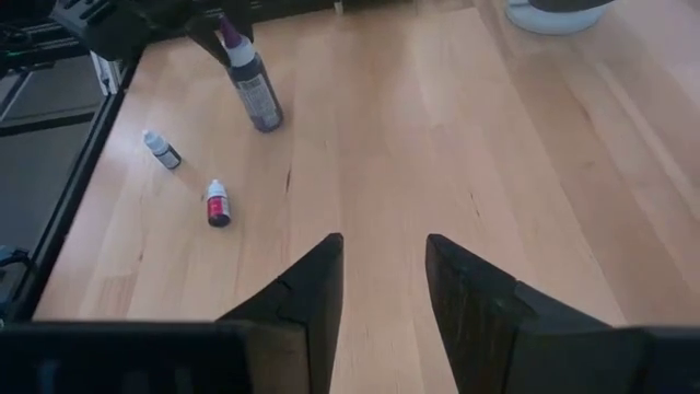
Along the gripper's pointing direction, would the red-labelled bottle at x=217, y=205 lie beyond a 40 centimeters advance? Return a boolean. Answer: False
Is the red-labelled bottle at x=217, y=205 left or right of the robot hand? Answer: Left.
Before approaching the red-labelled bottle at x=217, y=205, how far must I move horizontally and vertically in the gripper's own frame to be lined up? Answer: 13.2 centimeters to the left, 6.7 centimeters down.
